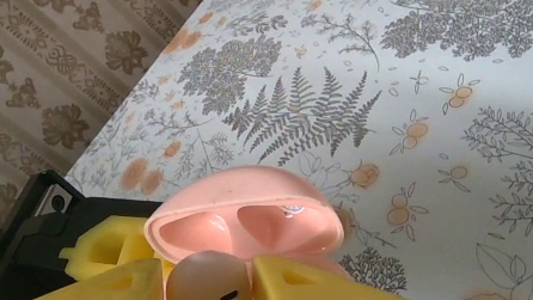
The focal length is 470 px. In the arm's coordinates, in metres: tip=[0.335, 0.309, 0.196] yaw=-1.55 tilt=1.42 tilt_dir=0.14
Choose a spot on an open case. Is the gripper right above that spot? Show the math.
Open case: pixel (247, 222)
Where the gripper would land: (209, 279)
Error right in the image ≈ 0.007 m
Error up in the image ≈ 0.016 m
Image right, in the arm's axes = (cos(yaw), sin(yaw)) = (cos(-1.55), sin(-1.55)) = (0.021, -1.000)
Image up, in the arm's axes = (-sin(yaw), cos(yaw)) = (1.000, 0.021)
Move = error right × image right + error up × image up = 0.007 × (0.021, -1.000) + 0.016 × (1.000, 0.021) = (0.016, -0.007) m
Goal = tip + move = (0.335, 0.309) + (0.016, -0.007) = (0.351, 0.302) m
Length of the move = √(0.016² + (-0.007)²) = 0.017 m
Lined up (within 0.02 m)? 0.017 < 0.02, so yes
